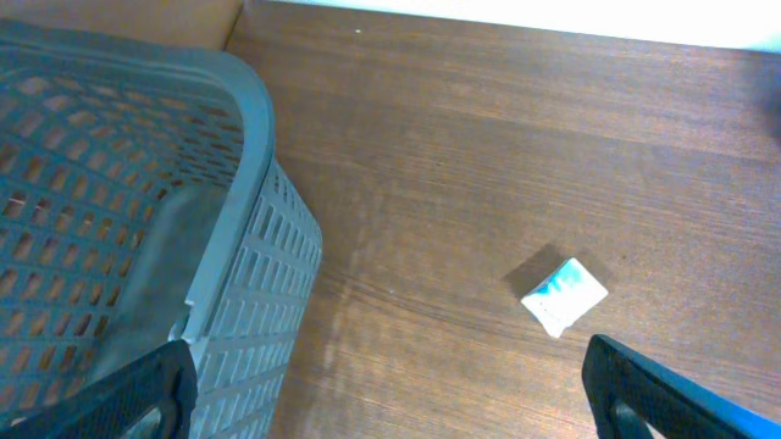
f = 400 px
1. will need to grip the object at (564, 293), how wide is it
[centimetres]
Probably around 5.3 cm.
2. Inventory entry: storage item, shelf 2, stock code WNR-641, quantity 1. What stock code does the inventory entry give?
WNR-641
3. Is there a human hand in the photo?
No, there is no human hand in view.
4. How long is it, the object at (564, 293), in centimetres?
It comes to about 7.6 cm.
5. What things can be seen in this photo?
A grey-blue slatted basket, a small white and light blue item, a brown wood-grain surface and two dark gripper fingers.
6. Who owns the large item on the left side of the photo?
The photo doesn't show who owns it, so I can't tell.
